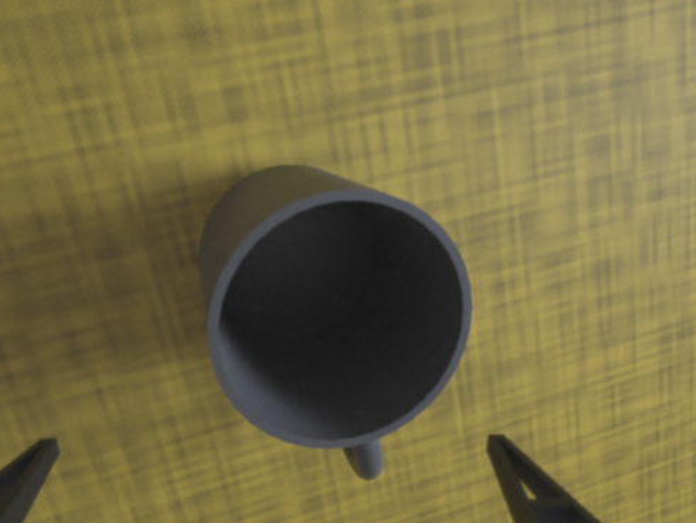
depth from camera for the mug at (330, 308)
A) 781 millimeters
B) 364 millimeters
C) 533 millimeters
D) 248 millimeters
D
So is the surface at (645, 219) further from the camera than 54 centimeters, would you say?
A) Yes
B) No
B
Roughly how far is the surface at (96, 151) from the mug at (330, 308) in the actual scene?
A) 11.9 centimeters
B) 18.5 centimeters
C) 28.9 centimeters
A
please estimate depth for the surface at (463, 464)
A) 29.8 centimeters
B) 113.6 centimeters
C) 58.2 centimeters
A
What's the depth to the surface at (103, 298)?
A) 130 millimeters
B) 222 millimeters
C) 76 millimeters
B
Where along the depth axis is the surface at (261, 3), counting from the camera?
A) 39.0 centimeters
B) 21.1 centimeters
B
